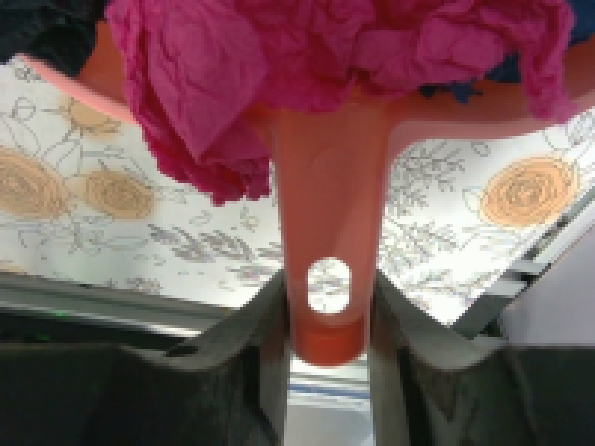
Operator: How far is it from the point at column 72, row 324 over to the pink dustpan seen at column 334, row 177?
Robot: roughly 22.3 cm
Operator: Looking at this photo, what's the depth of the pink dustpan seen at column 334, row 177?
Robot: roughly 8.8 cm
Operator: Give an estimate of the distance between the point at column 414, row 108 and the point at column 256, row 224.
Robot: roughly 11.5 cm
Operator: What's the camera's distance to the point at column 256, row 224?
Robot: roughly 18.6 cm
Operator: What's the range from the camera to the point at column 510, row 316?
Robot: roughly 29.8 cm
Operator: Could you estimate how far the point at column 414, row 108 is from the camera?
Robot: roughly 8.1 cm
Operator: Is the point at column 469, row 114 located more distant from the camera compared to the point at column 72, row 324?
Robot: no
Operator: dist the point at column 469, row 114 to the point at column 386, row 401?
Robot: roughly 6.3 cm
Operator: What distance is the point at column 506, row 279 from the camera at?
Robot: roughly 23.7 cm
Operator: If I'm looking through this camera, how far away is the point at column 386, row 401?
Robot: roughly 8.4 cm
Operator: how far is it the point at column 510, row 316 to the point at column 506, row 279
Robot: roughly 8.0 cm
